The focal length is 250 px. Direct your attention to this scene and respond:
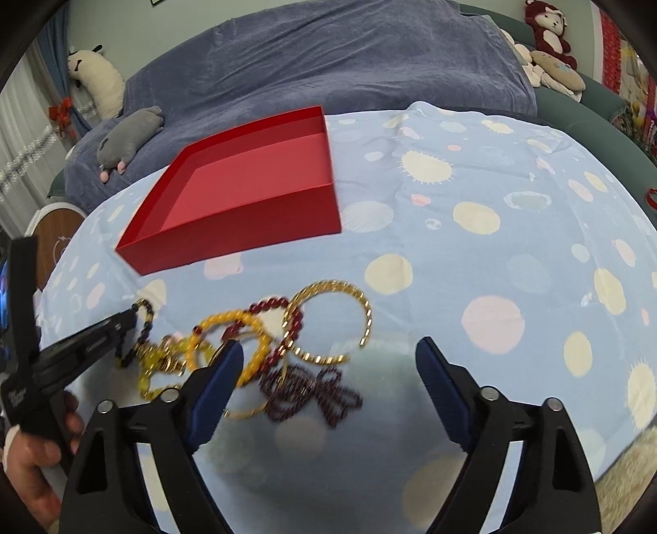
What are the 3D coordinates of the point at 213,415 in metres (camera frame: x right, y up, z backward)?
(-0.041, -0.049, -0.073)

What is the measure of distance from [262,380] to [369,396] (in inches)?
2.68

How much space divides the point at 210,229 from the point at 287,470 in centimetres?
19.0

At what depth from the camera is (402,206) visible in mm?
223

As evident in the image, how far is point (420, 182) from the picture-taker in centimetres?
24.0

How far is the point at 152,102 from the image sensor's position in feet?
3.148

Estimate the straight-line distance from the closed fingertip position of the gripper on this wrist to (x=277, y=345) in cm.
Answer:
5.2

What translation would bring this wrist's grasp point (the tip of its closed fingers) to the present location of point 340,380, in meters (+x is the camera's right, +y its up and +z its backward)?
(0.005, -0.026, -0.015)

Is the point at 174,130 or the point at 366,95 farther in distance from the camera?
the point at 174,130

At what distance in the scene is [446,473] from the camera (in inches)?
3.83

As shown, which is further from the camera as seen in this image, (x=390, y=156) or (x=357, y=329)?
(x=390, y=156)

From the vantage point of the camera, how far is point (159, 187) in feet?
0.926

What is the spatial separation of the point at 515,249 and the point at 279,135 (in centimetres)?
35.8

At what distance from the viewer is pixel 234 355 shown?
9.9 centimetres

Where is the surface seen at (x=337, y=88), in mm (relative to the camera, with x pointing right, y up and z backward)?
(27, 663, -719)

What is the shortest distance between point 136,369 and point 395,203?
28.7cm

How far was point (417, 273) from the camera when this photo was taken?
178mm

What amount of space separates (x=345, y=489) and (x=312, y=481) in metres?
0.019

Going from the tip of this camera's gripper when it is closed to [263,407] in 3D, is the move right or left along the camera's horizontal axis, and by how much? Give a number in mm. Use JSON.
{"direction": "left", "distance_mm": 43}

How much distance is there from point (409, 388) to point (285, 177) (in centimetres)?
26.3

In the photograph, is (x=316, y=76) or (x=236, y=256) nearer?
(x=236, y=256)

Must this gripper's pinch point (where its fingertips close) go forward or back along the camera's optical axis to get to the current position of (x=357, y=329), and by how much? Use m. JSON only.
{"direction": "forward", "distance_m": 0.033}

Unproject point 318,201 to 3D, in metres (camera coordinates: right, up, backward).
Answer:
(-0.009, 0.057, -0.187)

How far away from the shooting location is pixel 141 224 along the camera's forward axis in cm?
24.7

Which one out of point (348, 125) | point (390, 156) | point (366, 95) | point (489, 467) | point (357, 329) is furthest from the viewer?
point (366, 95)

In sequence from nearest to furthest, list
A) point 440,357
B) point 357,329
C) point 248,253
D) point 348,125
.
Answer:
point 440,357 < point 357,329 < point 248,253 < point 348,125

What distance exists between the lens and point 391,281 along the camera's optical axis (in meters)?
0.178
